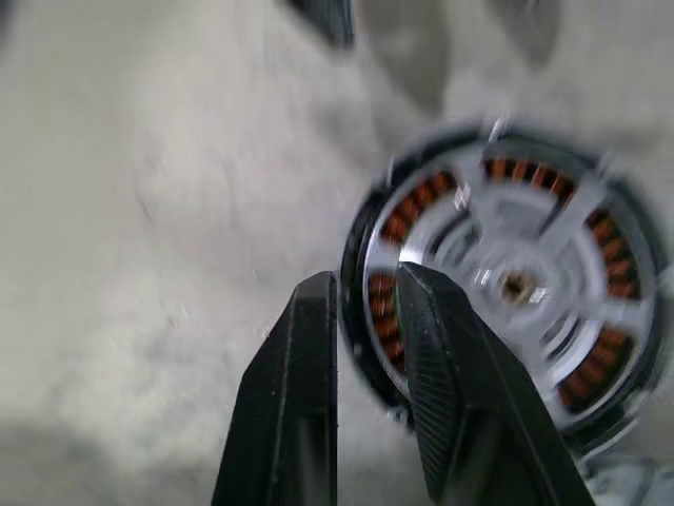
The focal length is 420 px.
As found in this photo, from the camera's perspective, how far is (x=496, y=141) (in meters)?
0.121

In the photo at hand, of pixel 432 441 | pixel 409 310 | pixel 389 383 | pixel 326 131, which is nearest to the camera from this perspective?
pixel 432 441

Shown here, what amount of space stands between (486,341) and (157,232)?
106 mm

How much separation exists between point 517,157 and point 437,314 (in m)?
0.071

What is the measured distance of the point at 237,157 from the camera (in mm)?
137

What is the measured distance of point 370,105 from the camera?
142mm

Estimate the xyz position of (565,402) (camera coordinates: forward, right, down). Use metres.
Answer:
(0.114, 0.065, 0.042)

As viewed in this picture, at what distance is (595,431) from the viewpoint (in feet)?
0.371

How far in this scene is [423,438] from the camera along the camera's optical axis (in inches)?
2.89

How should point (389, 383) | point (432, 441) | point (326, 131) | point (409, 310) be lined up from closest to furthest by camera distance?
point (432, 441) < point (409, 310) < point (389, 383) < point (326, 131)

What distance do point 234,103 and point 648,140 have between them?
0.476 ft

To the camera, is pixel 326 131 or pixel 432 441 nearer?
pixel 432 441

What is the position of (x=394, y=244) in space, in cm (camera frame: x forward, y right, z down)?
(12.0, 1.8, -0.3)

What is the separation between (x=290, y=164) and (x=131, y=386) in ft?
0.284

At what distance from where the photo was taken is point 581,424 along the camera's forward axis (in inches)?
4.46

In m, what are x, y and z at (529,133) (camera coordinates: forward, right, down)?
(0.121, 0.058, -0.035)

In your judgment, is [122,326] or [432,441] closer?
[432,441]

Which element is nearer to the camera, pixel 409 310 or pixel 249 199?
pixel 409 310

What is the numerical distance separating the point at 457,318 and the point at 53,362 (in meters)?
0.124

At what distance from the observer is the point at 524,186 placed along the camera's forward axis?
0.401 ft

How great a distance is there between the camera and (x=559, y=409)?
0.114m

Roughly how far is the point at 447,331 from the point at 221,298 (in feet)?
0.268

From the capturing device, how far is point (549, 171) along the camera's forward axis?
0.121 m
